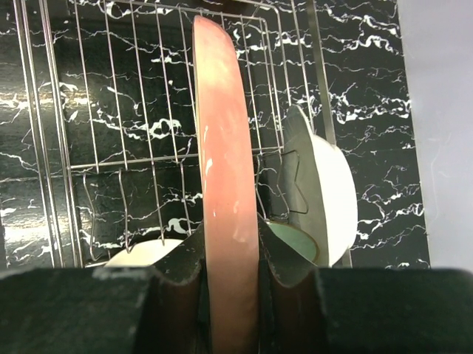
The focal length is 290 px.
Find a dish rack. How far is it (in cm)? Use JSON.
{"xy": [117, 156], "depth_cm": 35.0}
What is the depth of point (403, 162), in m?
0.586
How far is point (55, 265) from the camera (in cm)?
31.6
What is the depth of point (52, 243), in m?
0.317
